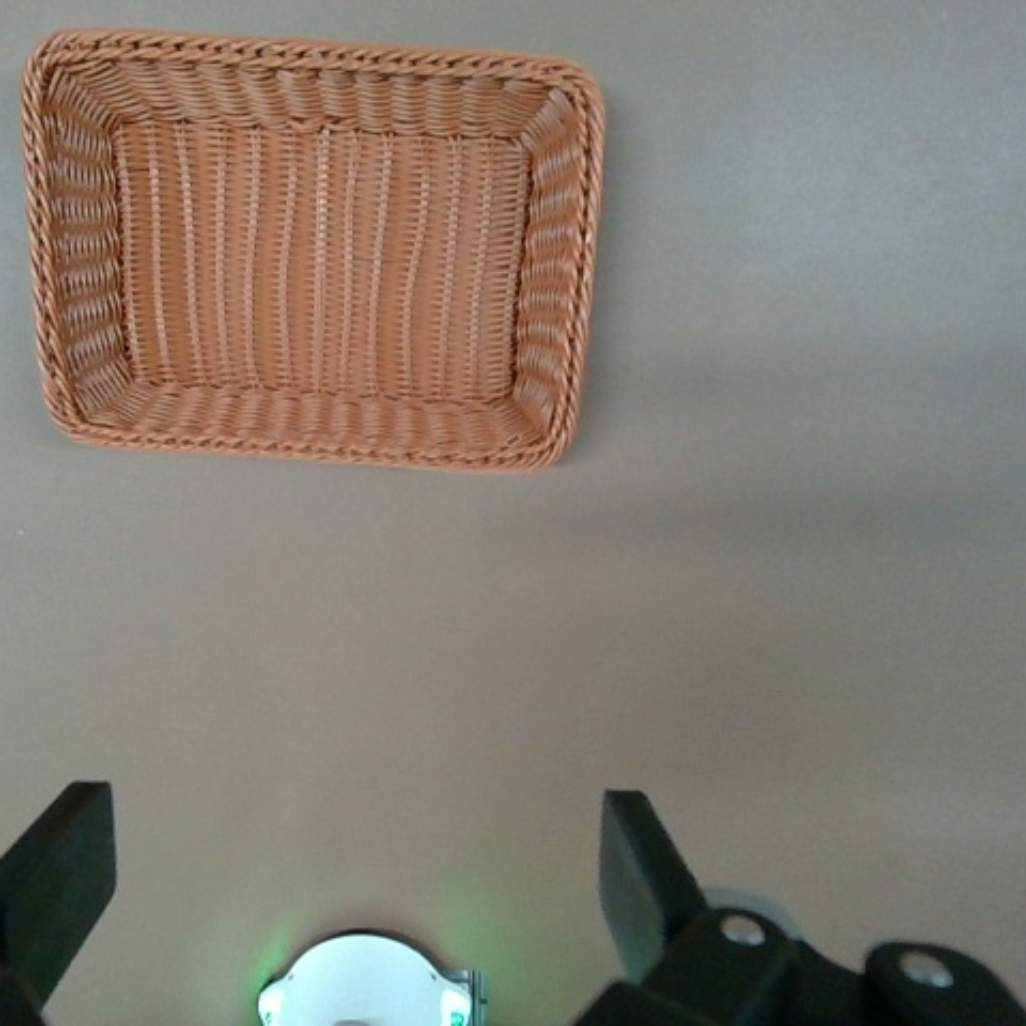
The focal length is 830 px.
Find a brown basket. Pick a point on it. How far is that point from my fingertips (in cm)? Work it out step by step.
Where the fingertips would meet: pixel (358, 835), depth ≈ 16.4 cm
Brown basket: pixel (311, 251), depth ≈ 55.8 cm
Forward = object depth - fingertip depth = 55.8 - 16.4 = 39.4 cm
Right of the fingertips ≈ -5.7 cm
Down from the fingertips ≈ -24.5 cm
Straight-line distance = √(forward² + right² + down²) = √(39.4² + (-5.7)² + (-24.5)²) = 46.7 cm
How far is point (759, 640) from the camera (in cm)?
63.2
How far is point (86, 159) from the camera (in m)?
0.526
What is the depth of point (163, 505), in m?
0.613
